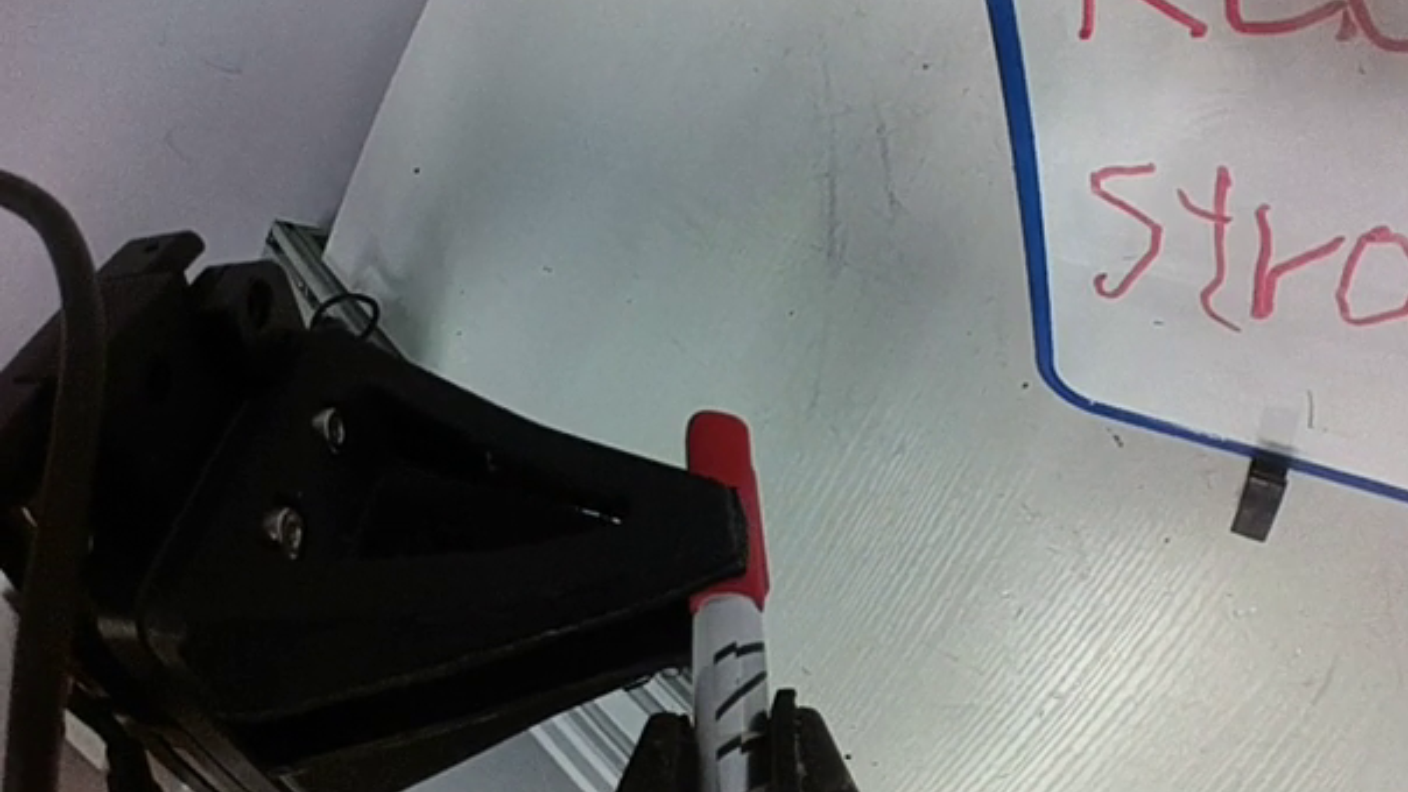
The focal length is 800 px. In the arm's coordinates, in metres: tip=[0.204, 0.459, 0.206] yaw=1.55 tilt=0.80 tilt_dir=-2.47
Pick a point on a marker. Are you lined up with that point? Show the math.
Marker: pixel (733, 695)
Spot straight below the gripper: (745, 750)
Error right in the image ≈ -0.001 m
Error up in the image ≈ 0.008 m
Image right, in the arm's axes = (cos(yaw), sin(yaw)) = (cos(1.55), sin(1.55)) = (0.021, 1.000)
Image up, in the arm's axes = (-sin(yaw), cos(yaw)) = (-1.000, 0.021)
Move = error right × image right + error up × image up = -0.001 × (0.021, 1.000) + 0.008 × (-1.000, 0.021) = (-0.008, -0.001) m
Goal = tip + move = (0.204, 0.459) + (-0.008, -0.001) = (0.196, 0.458) m
Length of the move = √((-0.008)² + (-0.001)²) = 0.008 m
Lined up (within 0.02 m)? 0.008 < 0.02, so yes
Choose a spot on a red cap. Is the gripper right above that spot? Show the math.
Red cap: pixel (716, 439)
Spot straight below the gripper: (745, 750)
Error right in the image ≈ -0.024 m
Error up in the image ≈ 0.041 m
Image right, in the arm's axes = (cos(yaw), sin(yaw)) = (cos(1.55), sin(1.55)) = (0.021, 1.000)
Image up, in the arm's axes = (-sin(yaw), cos(yaw)) = (-1.000, 0.021)
Move = error right × image right + error up × image up = -0.024 × (0.021, 1.000) + 0.041 × (-1.000, 0.021) = (-0.042, -0.023) m
Goal = tip + move = (0.204, 0.459) + (-0.042, -0.023) = (0.162, 0.436) m
Length of the move = √((-0.042)² + (-0.023)²) = 0.048 m
Lined up (within 0.02 m)? 0.048 ≥ 0.02, so no
